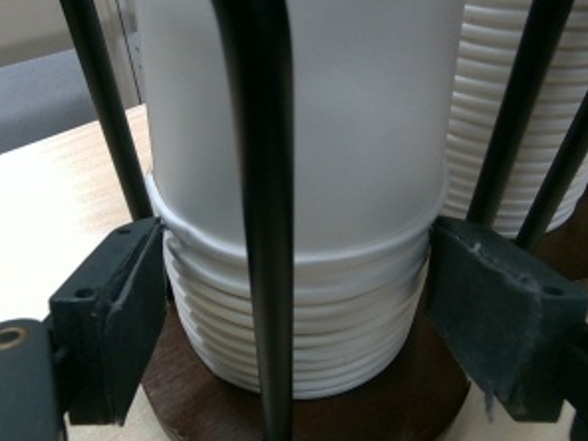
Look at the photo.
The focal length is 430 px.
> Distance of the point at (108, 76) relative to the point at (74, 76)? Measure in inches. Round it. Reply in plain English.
Taking depth into account, the point at (74, 76) and the point at (108, 76) are 82 in apart.
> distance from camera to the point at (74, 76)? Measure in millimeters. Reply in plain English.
The point at (74, 76) lies at roughly 1849 mm from the camera.
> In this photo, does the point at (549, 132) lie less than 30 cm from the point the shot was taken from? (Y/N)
Y
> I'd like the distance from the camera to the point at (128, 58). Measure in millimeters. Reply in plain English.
From where the picture was taken, the point at (128, 58) is about 1395 mm away.
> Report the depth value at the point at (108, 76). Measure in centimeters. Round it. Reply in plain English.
The point at (108, 76) appears at a camera distance of 9 cm.
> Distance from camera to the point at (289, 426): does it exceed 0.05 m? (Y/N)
Y
